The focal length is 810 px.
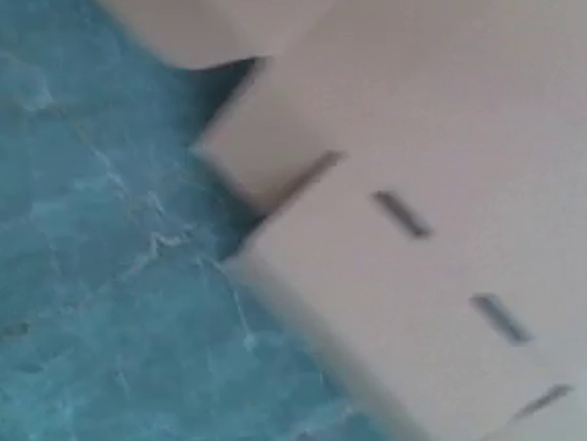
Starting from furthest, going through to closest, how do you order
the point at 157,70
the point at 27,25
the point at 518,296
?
the point at 157,70 > the point at 27,25 > the point at 518,296

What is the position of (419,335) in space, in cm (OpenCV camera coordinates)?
(3.8, 3.4, 25.5)

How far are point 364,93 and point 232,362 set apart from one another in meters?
0.13

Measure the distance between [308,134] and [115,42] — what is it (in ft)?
0.32

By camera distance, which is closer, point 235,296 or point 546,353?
point 546,353

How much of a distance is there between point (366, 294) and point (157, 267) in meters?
0.09

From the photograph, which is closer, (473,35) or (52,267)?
(473,35)

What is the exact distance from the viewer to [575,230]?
0.25m

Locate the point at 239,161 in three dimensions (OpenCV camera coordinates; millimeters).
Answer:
(-17, -19, 251)

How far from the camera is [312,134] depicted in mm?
240

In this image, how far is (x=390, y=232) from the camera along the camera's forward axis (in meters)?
0.25

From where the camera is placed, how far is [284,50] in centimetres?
22.9

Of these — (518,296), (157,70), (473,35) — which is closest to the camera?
(473,35)

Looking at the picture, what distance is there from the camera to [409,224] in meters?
0.25

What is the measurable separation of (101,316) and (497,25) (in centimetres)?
16.9

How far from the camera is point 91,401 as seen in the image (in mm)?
293

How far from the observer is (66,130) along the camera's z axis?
28.7cm

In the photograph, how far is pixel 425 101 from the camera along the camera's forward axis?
237 millimetres

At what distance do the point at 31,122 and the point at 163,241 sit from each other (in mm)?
66

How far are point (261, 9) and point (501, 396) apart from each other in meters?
0.14

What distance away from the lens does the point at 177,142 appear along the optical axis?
30.5cm

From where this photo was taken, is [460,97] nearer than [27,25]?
Yes

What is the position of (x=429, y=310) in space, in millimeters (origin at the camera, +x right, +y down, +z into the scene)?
(41, 27, 253)
